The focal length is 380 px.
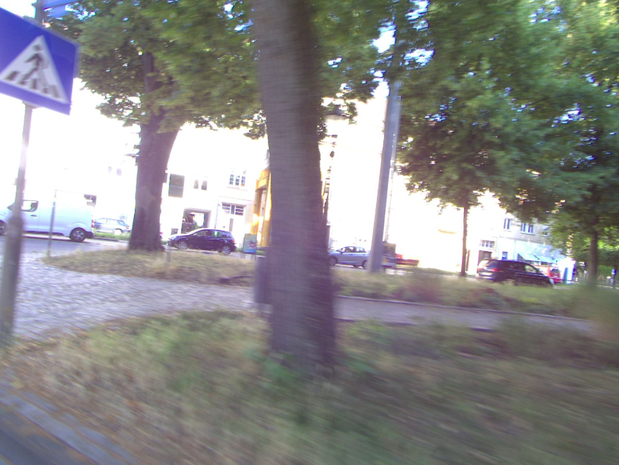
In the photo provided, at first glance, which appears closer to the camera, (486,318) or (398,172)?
(486,318)

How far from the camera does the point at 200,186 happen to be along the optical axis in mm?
37428

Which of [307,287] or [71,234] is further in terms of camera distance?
[71,234]

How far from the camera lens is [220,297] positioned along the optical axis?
6445 millimetres

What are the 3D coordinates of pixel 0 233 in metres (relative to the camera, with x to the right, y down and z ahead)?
(-14.04, 0.02, 16.64)

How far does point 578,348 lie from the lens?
14.7ft

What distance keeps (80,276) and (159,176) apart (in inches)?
168

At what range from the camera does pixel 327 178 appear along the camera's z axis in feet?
10.3

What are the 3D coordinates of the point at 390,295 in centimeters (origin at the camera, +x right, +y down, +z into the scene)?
(187, 140, 891)

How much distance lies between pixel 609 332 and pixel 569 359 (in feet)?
2.66

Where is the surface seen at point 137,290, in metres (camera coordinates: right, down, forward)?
(-3.03, 0.98, 6.55)

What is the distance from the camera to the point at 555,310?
8903mm

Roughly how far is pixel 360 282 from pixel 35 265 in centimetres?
766

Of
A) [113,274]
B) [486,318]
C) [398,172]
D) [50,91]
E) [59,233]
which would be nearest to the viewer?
[50,91]

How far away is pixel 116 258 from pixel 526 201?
1312 cm

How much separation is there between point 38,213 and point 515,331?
789 inches

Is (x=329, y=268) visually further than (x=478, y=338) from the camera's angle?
No

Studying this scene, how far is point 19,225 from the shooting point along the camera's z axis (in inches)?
673

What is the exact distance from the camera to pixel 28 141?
31482 millimetres

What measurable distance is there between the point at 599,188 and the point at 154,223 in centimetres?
1592

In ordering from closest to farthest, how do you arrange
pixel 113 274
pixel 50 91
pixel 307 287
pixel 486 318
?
1. pixel 307 287
2. pixel 50 91
3. pixel 486 318
4. pixel 113 274

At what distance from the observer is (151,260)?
932 cm

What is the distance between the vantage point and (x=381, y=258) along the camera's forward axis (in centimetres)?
1278
